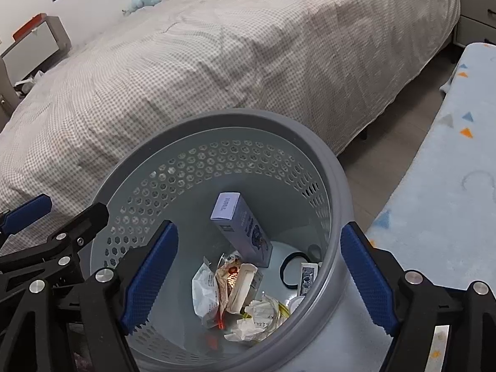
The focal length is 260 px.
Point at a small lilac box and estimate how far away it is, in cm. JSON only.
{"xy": [232, 216], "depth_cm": 31.4}
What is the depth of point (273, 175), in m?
0.307
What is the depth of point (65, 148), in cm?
29.5
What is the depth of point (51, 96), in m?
0.455
